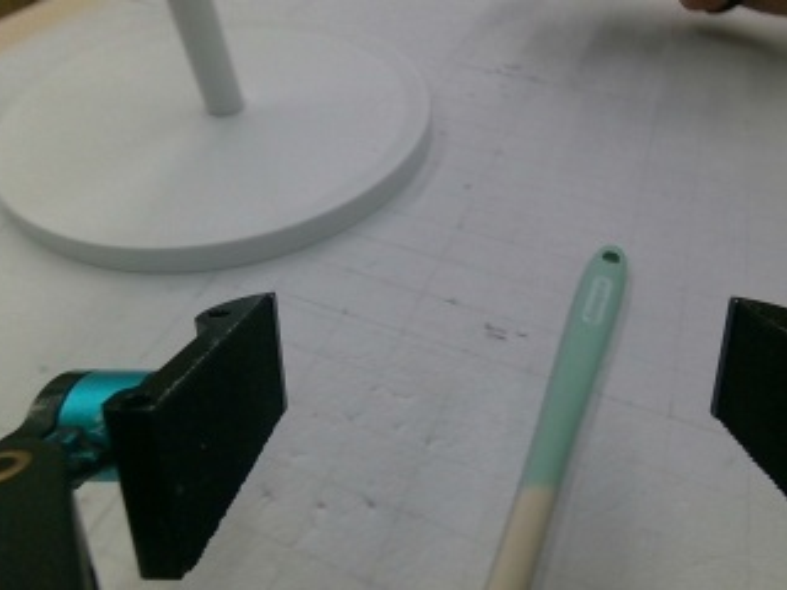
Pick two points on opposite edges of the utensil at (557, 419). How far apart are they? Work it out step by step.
Real span ≈ 1.3 cm
Edge pixels: (540, 414), (580, 426)
Span in the image = √((580 − 540)² + (426 − 414)²) = 42 px
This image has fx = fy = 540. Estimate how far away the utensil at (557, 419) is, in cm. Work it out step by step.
Distance from the camera = focal length × real span ÷ span in the image = 540 × 1.3 ÷ 42 = 16.7 cm
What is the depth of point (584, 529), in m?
0.150
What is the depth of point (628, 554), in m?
0.146
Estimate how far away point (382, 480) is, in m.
0.157
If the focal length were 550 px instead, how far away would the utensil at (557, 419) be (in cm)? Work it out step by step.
Distance from the camera = focal length × real span ÷ span in the image = 550 × 1.3 ÷ 42 = 17.0 cm
